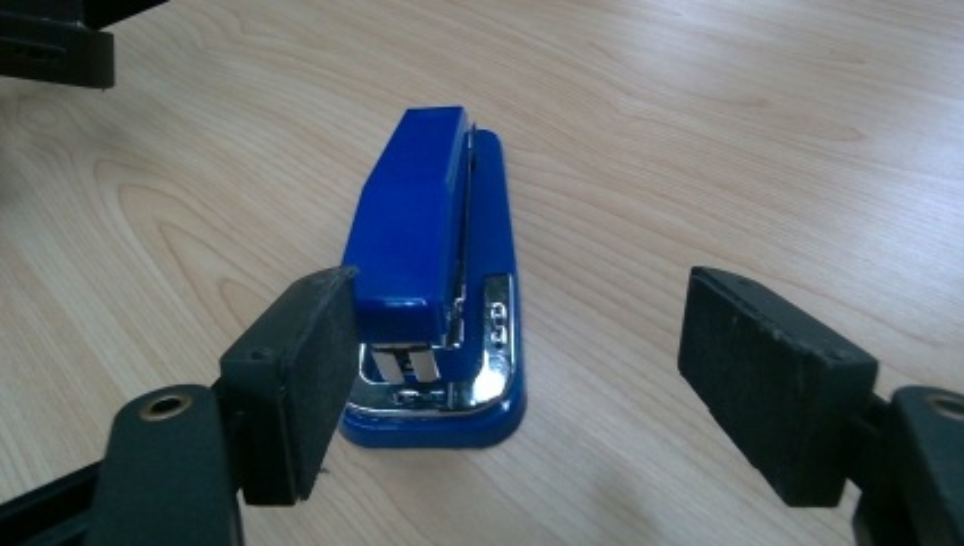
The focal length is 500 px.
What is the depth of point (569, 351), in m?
0.159
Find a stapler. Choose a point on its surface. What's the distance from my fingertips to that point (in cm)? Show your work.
Where the fingertips would meet: pixel (520, 301), depth ≈ 11.2 cm
Stapler: pixel (437, 396), depth ≈ 13.8 cm
Forward = object depth − fingertip depth = 13.8 − 11.2 = 2.6 cm
Right of the fingertips ≈ -2.1 cm
Down from the fingertips ≈ 2.8 cm
Distance = √(forward² + right² + down²) = √(2.6² + (-2.1)² + 2.8²) = 4.4 cm
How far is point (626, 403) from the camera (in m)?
0.147
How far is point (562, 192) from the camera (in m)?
0.204
